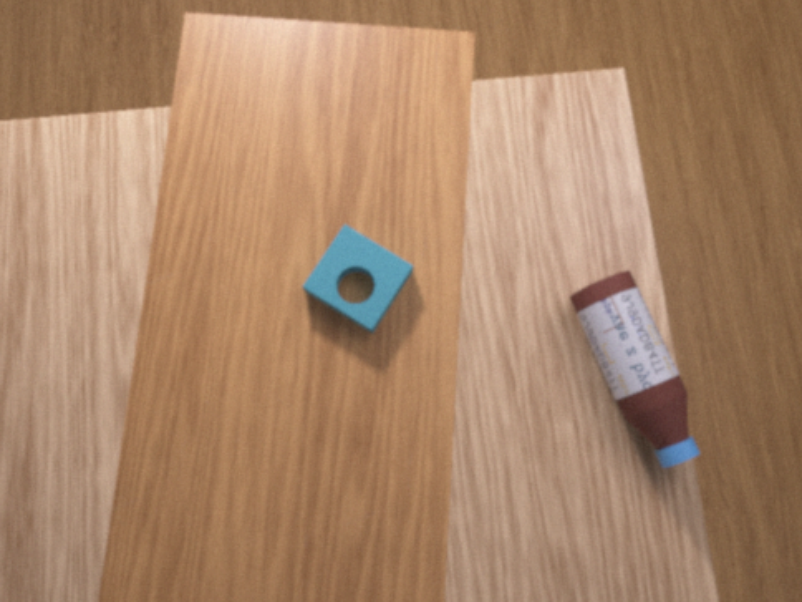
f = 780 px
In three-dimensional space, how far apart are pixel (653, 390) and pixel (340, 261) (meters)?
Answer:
0.260
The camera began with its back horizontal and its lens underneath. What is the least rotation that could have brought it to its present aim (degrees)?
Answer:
12
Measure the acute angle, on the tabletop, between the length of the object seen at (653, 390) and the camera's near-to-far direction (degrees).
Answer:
19
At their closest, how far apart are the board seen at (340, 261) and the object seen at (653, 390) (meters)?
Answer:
0.127
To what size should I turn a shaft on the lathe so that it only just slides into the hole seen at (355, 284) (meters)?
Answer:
0.031
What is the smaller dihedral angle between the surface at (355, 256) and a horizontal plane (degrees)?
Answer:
0
